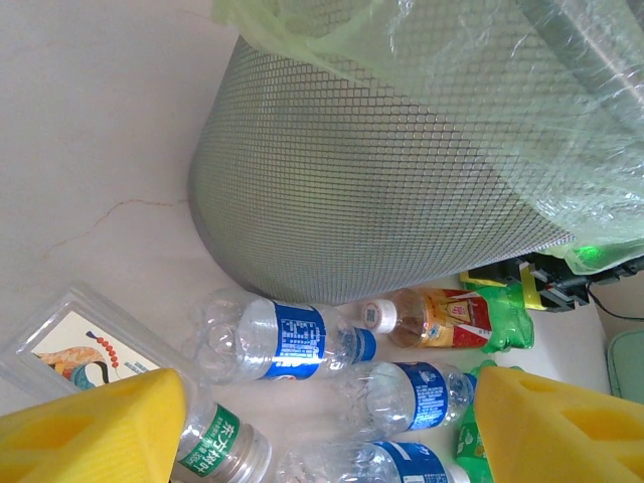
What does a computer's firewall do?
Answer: A firewall filters network traffic to block unwanted connections.
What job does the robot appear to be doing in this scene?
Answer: Clearing up empty bottles
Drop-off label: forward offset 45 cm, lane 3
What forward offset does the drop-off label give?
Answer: The label gives a forward offset of 45 cm.
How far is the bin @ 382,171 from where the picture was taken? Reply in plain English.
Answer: The bin @ 382,171 sits about 166 millimeters away.
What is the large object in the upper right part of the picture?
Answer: It is a metal mesh trash bin with a thin green plastic liner.
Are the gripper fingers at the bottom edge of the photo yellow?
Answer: Yes, they are yellow.
